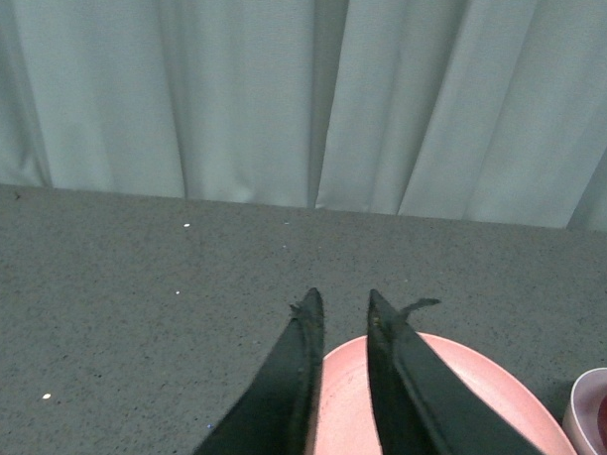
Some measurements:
Am I right that point (440, 42) is closer to the camera than point (48, 373), or not?
nope

Am I right that point (498, 268) is closer to the camera than point (56, 445), or not?
nope

Am I right that point (592, 173) is closer to the camera than point (191, 23), or not?
nope

Need depth of point (435, 282) from the camera. (Unit: millimetres) No need to be exact.
about 490 mm

How far is point (592, 173) located from point (435, 282), in millimetres? No need to be exact.
about 313 mm

